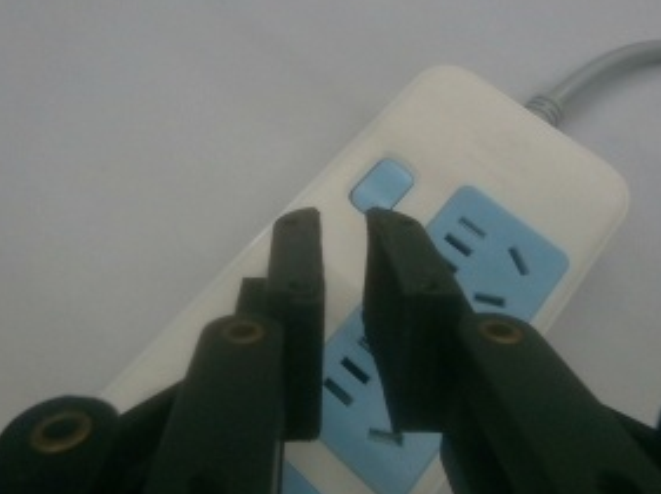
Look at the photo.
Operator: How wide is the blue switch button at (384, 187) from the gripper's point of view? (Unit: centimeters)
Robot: 1.2 cm.
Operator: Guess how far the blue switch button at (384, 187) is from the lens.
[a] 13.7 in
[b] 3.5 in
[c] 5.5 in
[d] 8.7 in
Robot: c
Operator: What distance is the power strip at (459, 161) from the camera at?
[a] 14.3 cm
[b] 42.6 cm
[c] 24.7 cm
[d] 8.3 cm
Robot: a
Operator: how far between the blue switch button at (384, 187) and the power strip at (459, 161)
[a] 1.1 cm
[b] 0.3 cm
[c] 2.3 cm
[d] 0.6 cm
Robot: c
